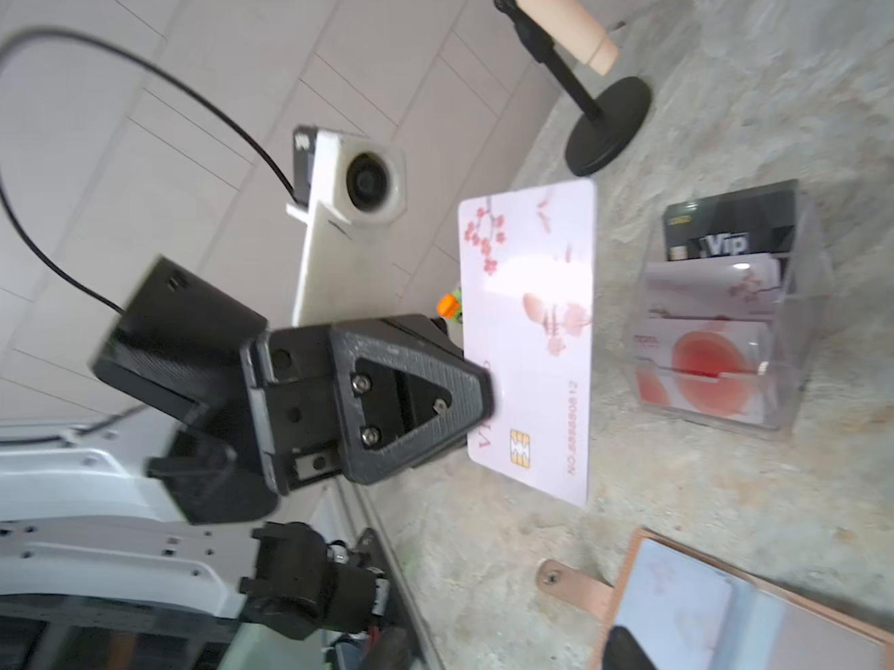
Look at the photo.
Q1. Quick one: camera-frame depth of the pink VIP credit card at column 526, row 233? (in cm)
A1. 14.1 centimetres

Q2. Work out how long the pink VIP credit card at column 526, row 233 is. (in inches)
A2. 3.6 inches

